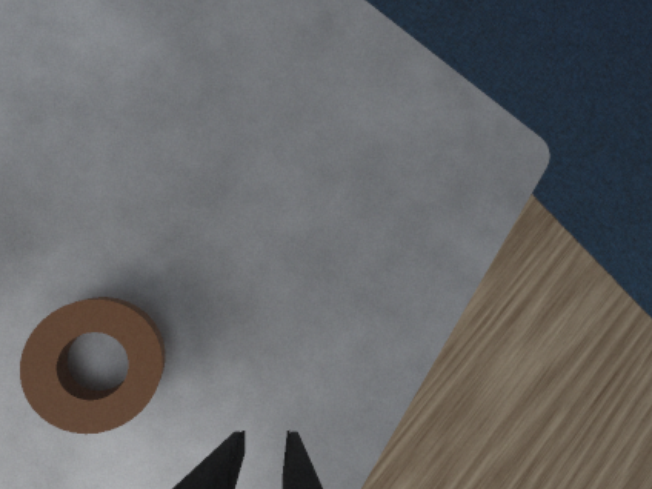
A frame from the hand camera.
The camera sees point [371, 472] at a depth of twenty-nine centimetres.
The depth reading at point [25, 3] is twenty-five centimetres.
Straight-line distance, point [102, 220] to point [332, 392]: fifteen centimetres.
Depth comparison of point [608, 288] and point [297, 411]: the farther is point [608, 288].
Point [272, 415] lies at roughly twenty-eight centimetres from the camera.
